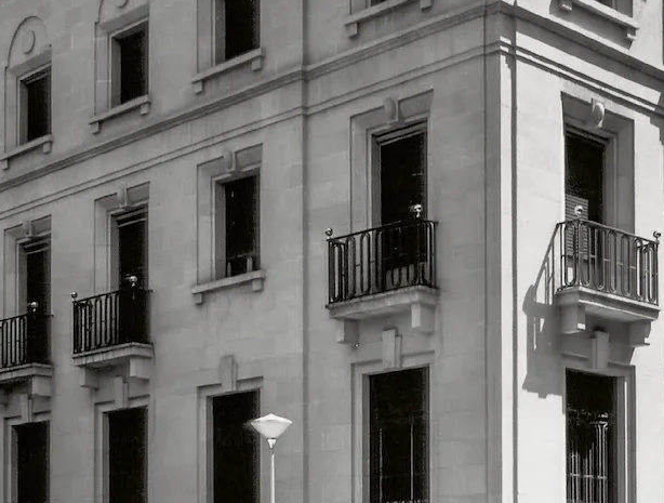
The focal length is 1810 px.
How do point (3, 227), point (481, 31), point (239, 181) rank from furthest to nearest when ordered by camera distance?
point (3, 227) → point (239, 181) → point (481, 31)

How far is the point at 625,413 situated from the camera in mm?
25405

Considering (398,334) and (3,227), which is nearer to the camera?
(398,334)

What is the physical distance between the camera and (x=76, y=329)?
3121 cm

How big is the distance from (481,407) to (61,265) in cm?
1125

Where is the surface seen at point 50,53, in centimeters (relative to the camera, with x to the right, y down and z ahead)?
(-521, -367, 3366)

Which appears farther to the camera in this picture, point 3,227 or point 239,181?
point 3,227

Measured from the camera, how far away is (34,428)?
3278 cm

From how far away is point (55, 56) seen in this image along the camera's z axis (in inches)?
1312

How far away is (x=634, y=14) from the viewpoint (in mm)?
26443

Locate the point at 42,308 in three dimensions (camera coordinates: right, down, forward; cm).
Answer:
(-519, 102, 3303)

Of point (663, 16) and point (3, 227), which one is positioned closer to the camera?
point (663, 16)

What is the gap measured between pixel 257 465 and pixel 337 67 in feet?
20.0

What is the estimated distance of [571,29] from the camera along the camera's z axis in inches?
988

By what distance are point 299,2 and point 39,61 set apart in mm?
8314

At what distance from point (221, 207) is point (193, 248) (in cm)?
81

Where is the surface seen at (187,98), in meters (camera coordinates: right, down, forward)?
(-2.35, -2.49, 29.62)

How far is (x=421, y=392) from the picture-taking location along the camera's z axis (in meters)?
24.8

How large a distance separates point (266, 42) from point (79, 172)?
5.81m

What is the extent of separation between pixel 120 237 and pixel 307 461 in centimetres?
697

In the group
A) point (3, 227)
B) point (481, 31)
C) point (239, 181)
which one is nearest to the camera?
point (481, 31)

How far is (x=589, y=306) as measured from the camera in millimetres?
24411

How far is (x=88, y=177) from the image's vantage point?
1259 inches
